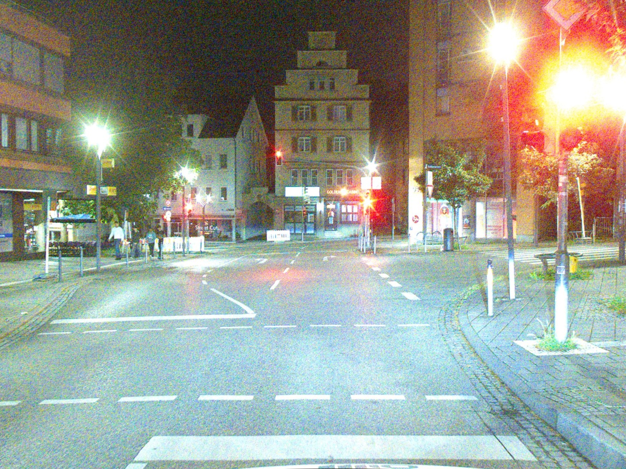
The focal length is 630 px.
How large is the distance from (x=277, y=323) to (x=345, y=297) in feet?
12.5

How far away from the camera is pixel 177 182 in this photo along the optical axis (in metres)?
35.6

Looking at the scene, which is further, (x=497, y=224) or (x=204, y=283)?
(x=497, y=224)

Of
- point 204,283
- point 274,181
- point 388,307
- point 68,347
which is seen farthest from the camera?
point 274,181

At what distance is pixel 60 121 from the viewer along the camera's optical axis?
3078cm

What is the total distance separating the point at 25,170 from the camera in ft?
91.3

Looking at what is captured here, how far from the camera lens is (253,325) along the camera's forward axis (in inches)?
404

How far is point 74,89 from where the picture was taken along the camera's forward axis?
3503 cm

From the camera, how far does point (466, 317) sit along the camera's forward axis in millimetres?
10401

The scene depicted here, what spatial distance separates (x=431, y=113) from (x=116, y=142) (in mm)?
19835

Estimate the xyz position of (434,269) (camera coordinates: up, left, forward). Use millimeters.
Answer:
(-1137, -4069, 21072)

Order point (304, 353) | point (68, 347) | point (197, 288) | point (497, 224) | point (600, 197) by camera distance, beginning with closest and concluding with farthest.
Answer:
point (304, 353), point (68, 347), point (197, 288), point (600, 197), point (497, 224)

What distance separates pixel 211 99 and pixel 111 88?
31.2m

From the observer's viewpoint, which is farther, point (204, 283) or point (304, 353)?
point (204, 283)

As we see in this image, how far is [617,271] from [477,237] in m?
23.7

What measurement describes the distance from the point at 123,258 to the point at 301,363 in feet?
89.1

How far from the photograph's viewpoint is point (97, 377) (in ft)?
22.5

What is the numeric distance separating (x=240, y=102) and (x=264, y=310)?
2218 inches

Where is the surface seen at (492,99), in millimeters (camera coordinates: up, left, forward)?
(6907, -9644, 33610)

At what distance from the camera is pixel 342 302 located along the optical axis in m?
13.0

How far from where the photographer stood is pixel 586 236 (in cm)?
2926

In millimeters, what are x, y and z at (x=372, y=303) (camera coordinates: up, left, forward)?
(-1335, -1209, 12836)

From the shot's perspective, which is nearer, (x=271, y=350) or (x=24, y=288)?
(x=271, y=350)
